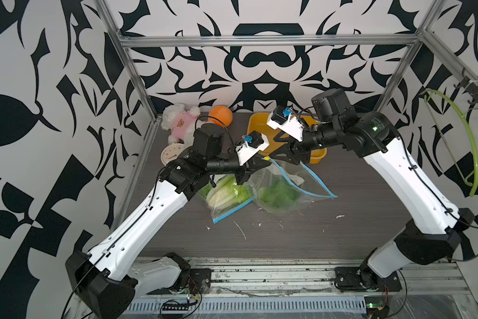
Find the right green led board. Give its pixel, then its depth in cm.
(375, 306), 71.3 cm
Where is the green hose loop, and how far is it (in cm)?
(475, 175), 67.5 cm
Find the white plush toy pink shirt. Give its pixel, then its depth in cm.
(176, 118), 108.8 cm
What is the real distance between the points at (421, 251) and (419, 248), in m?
0.010
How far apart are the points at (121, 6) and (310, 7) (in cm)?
69.5
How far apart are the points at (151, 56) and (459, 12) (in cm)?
116.6
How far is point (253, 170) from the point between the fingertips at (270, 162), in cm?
9.5
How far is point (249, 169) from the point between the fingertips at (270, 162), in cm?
10.3
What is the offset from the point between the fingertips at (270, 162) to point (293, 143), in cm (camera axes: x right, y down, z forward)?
4.8, -5.7, -10.5
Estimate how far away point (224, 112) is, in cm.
113.5
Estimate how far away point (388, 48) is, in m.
1.008
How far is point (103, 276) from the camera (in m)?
0.376
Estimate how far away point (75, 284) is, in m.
0.393
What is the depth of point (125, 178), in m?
1.012
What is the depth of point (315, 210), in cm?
92.4
